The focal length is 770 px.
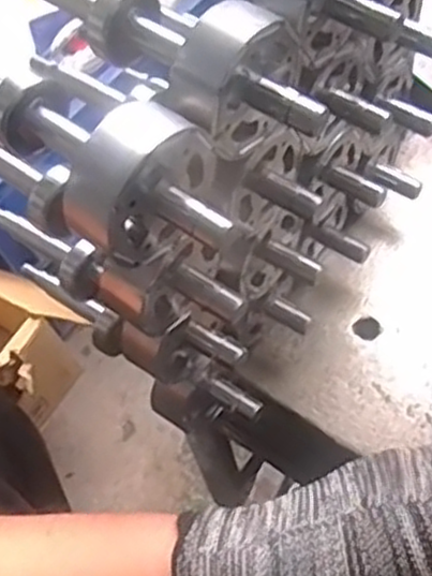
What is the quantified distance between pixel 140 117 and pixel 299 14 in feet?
0.243

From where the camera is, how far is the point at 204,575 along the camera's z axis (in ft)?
0.758

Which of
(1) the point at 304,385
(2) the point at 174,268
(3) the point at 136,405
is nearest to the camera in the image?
(2) the point at 174,268

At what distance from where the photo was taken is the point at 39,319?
696 millimetres

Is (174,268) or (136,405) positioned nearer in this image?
(174,268)

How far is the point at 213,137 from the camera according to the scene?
0.266m

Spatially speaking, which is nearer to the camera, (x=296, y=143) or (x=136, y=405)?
(x=296, y=143)

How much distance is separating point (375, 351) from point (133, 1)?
22.4 cm

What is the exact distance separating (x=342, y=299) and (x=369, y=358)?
3.9cm

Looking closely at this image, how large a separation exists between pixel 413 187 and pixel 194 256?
175 mm

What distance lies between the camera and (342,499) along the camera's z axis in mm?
231

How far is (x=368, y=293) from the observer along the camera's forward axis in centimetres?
43.6

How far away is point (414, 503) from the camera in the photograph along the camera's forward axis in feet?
0.730

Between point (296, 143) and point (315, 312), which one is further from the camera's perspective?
point (315, 312)

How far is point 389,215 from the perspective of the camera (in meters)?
0.460

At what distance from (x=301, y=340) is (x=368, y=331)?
0.038 meters

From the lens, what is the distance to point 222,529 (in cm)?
24.0

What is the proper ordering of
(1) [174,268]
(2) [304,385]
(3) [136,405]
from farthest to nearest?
(3) [136,405] → (2) [304,385] → (1) [174,268]

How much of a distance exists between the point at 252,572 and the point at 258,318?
189 mm

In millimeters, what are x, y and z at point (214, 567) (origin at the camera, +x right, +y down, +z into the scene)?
(0, 83, 231)

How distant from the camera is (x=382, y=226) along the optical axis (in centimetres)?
45.5

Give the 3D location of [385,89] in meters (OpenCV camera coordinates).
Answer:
(0.085, -0.100, 0.379)

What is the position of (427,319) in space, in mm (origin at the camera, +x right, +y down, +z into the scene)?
(117, 17, 421)
